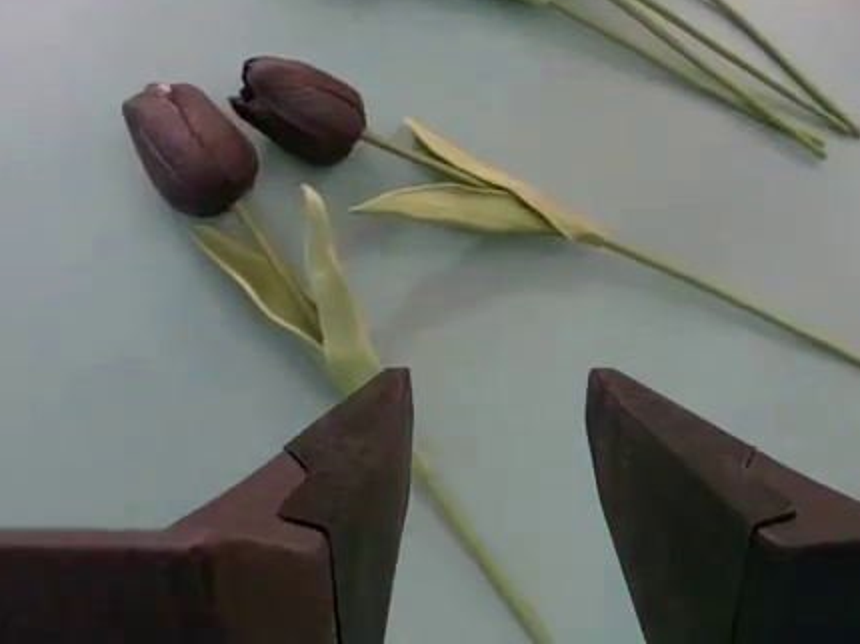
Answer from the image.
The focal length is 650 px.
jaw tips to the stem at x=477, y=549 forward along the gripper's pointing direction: 0.09 meters
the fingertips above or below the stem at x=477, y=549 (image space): above
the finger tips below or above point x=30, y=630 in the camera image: above
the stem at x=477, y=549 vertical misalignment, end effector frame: 0.11 meters down
